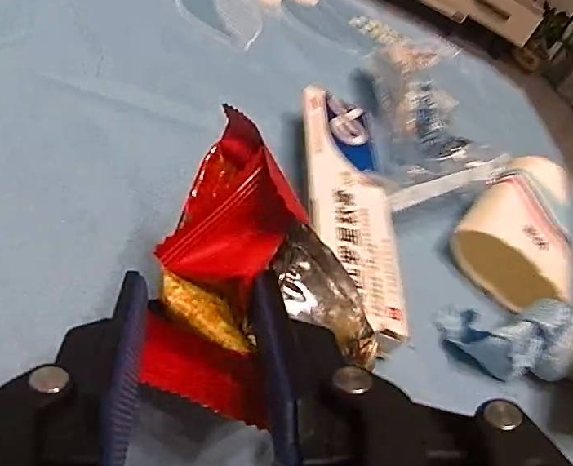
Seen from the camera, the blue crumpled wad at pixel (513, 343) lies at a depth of 0.22 m.
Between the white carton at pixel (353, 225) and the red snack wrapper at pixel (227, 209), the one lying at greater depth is the white carton.
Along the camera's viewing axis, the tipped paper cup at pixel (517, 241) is 0.25 m out.
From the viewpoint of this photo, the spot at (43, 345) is 0.14 m away.
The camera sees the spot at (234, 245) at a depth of 0.12 m.
